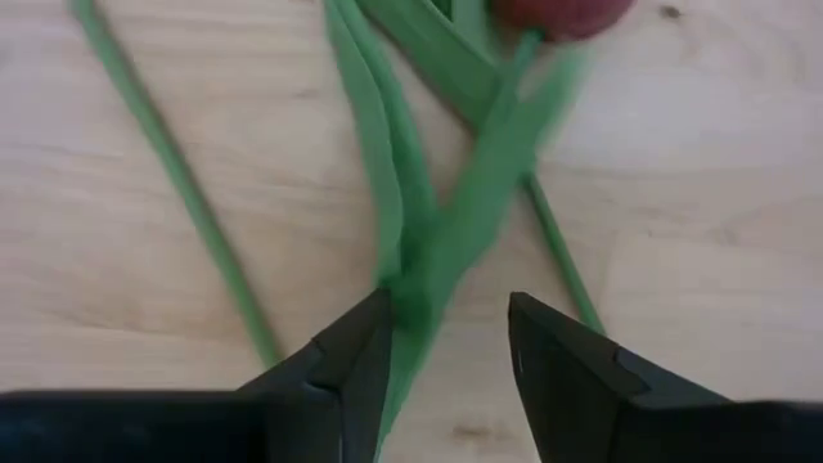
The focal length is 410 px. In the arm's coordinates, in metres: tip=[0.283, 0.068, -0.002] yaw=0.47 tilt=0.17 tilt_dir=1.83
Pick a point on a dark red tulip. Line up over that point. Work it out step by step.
Dark red tulip: at (570, 19)
Going straight down, the gripper lands at: (449, 295)
Error right in the picture ≈ 0.029 m
Error up in the picture ≈ 0.072 m
Picture right, in the arm's axes = (cos(yaw), sin(yaw)) = (cos(0.47), sin(0.47)) = (0.892, 0.453)
Picture up, in the arm's axes = (-sin(yaw), cos(yaw)) = (-0.453, 0.892)
Move = error right × picture right + error up × picture up = 0.029 × (0.892, 0.453) + 0.072 × (-0.453, 0.892) = (-0.007, 0.077) m
Target = tip + move = (0.283, 0.068) + (-0.007, 0.077) = (0.276, 0.145) m
Length of the move = √((-0.007)² + 0.077²) = 0.077 m
Lined up before moving (within 0.02 m)? 0.077 ≥ 0.02, so no
